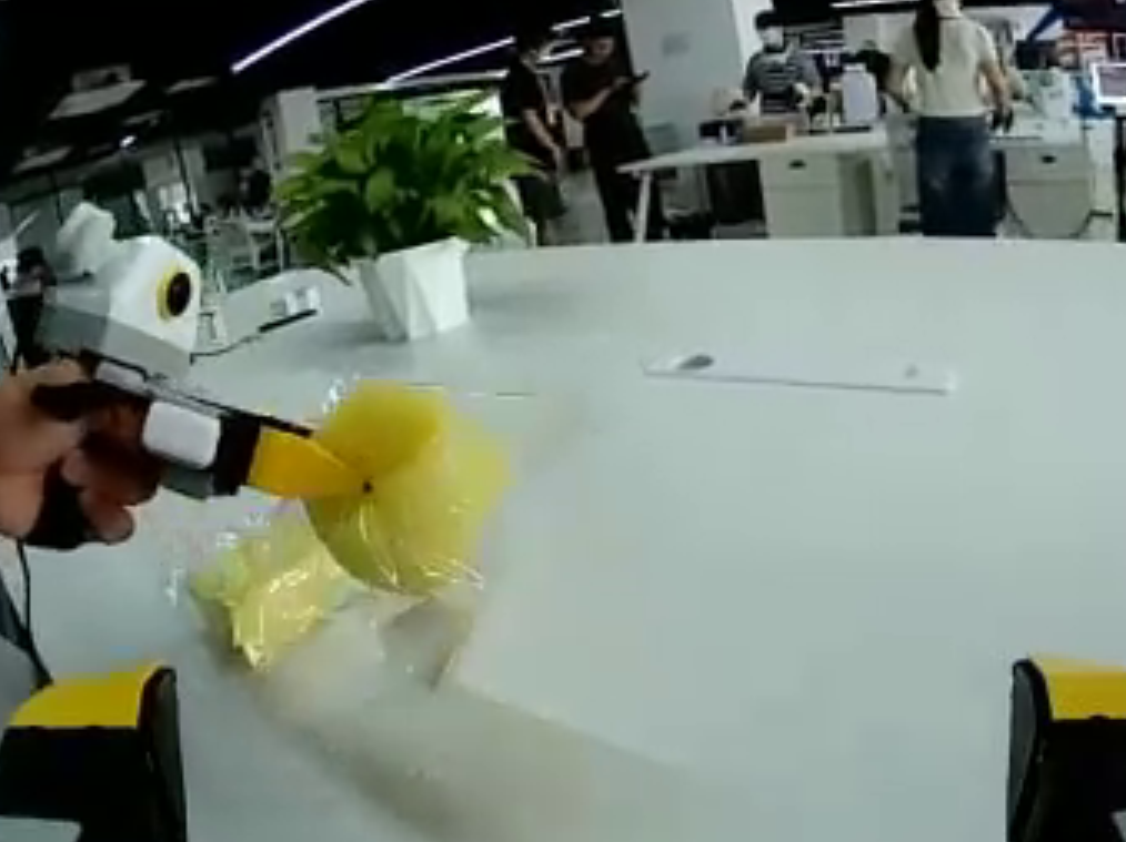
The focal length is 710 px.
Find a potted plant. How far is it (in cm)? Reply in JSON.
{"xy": [408, 181], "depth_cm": 87.9}
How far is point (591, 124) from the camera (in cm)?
397.5
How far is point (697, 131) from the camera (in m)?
5.08
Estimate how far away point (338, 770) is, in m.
0.26
